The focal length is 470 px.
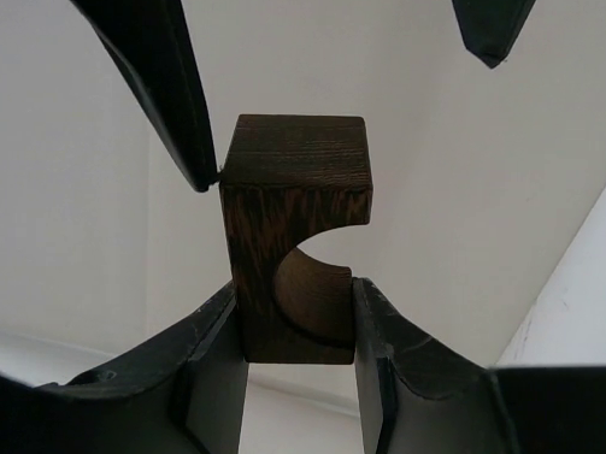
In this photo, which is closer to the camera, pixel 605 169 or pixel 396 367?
pixel 396 367

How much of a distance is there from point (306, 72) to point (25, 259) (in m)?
0.534

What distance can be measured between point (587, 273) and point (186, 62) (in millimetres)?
560

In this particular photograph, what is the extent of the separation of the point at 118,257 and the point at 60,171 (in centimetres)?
14.5

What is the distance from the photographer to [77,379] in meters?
0.072

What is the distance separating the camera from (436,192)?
1.892 feet

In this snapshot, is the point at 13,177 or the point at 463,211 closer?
the point at 463,211

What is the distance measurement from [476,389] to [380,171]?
1.798 feet

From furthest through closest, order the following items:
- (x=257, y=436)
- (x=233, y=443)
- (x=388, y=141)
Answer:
(x=257, y=436) → (x=388, y=141) → (x=233, y=443)

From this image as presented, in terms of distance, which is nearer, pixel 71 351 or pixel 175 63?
pixel 175 63

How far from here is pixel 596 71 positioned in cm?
48.0

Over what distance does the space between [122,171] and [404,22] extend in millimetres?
400

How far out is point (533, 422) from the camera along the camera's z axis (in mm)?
31

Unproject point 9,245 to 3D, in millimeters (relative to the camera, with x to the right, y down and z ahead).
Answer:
(-451, 28, 733)

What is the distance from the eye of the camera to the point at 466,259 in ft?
2.025

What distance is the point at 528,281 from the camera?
2.031 feet

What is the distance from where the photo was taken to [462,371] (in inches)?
2.87

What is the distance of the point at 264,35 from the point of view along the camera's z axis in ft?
1.702

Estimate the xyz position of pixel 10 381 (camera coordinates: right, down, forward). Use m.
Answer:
(-0.025, 0.013, 0.040)

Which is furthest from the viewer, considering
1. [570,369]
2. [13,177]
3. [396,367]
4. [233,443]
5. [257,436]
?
[257,436]

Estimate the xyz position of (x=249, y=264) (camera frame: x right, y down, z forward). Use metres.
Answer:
(-0.012, 0.008, 0.107)

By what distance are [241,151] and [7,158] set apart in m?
0.679

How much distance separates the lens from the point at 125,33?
0.237 ft
